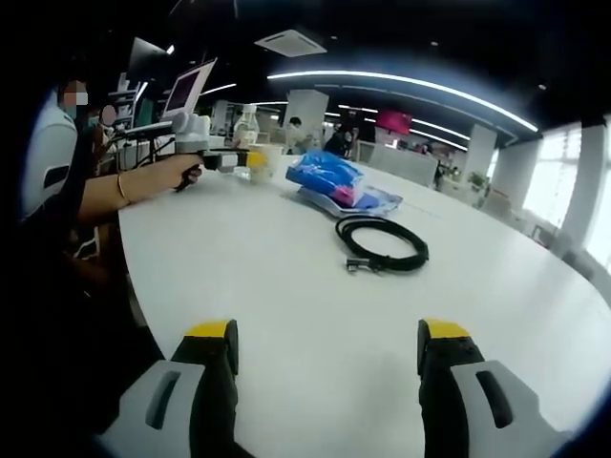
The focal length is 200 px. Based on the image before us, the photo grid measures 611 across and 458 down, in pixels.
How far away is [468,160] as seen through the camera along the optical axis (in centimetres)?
423.6

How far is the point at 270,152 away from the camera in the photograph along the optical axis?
0.398 meters

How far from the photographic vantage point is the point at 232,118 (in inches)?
184.52

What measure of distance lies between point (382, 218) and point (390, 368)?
0.848ft

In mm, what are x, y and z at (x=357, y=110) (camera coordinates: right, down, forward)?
(655, -2480, 3520)

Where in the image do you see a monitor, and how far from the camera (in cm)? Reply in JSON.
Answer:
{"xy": [187, 93], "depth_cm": 49.9}

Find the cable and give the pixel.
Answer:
(384,241)

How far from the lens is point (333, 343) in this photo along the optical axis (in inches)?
5.16

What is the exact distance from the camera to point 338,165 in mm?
375

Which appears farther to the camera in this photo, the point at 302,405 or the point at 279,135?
the point at 279,135

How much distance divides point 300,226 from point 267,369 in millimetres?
207

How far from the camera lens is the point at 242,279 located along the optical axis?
0.171m

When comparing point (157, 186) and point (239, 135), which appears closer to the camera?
point (157, 186)

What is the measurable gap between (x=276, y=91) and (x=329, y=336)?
20.054 feet

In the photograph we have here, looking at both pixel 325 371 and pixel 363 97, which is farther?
pixel 363 97

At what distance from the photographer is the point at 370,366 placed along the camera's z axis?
0.383 ft

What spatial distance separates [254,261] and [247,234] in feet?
0.185

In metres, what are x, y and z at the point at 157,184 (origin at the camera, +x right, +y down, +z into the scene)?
(-0.298, -0.086, 0.261)

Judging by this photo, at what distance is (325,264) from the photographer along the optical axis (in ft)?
0.716

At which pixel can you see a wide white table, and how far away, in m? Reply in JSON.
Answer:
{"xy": [314, 316], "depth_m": 0.152}
